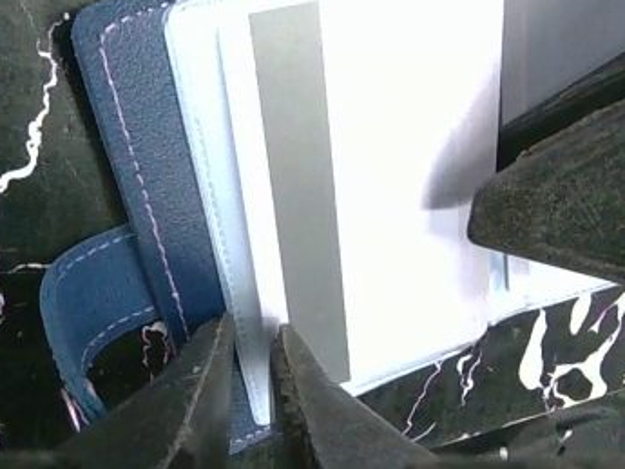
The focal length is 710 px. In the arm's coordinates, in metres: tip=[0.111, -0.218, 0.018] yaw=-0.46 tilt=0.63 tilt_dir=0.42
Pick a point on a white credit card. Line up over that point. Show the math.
White credit card: at (406, 156)
Spot straight below the gripper: (248, 339)
Offset right in the image ≈ 0.032 m
Offset up in the image ≈ 0.038 m
Image right, in the arm's axes = (cos(yaw), sin(yaw)) = (cos(-0.46), sin(-0.46)) = (0.896, -0.444)
Image up, in the arm's axes = (-sin(yaw), cos(yaw)) = (0.444, 0.896)
Move = offset right × image right + offset up × image up = 0.032 × (0.896, -0.444) + 0.038 × (0.444, 0.896) = (0.046, 0.020) m
Target = tip + move = (0.111, -0.218) + (0.046, 0.020) = (0.157, -0.198) m
Distance to move = √(0.046² + 0.020²) = 0.050 m
Lined up before moving (within 0.02 m)? 0.050 ≥ 0.02, so no
